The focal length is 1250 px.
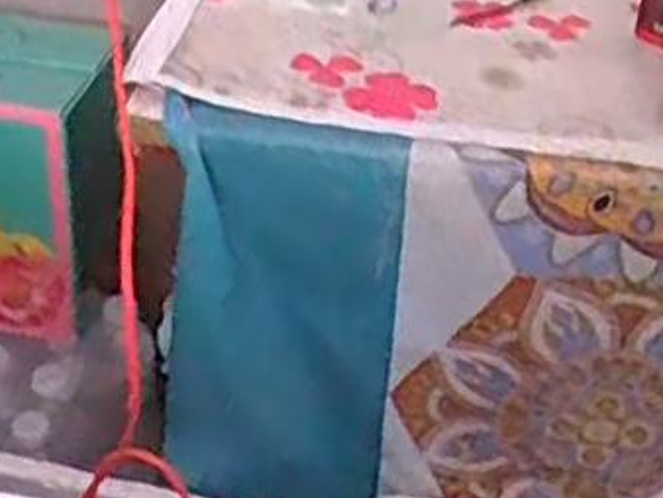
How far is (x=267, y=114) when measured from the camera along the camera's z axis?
0.840 metres

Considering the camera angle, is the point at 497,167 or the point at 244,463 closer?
the point at 497,167

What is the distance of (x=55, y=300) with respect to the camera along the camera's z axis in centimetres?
105.3

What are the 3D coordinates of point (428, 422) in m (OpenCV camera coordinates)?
(0.073, 0.131, 0.954)

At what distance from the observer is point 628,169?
0.811 metres

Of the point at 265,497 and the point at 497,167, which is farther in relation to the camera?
the point at 265,497

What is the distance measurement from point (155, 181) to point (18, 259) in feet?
0.765

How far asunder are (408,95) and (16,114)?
0.307 metres

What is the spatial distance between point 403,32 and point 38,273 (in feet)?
1.208

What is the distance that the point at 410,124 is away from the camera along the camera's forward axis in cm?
84.7

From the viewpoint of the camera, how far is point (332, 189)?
844mm

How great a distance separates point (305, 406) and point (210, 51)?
0.898 ft

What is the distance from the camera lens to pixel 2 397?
1.040 m

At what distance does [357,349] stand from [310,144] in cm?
17.4

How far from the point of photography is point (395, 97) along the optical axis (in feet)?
2.859

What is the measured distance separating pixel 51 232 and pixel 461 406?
0.360 m

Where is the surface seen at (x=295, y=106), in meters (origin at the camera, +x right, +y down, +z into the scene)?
(-0.025, -0.096, 0.849)

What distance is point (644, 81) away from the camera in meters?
0.914

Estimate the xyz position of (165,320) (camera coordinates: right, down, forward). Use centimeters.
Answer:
(-12.2, 5.3, 91.9)

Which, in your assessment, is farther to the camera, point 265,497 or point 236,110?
point 265,497

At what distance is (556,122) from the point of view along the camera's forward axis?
2.815 feet
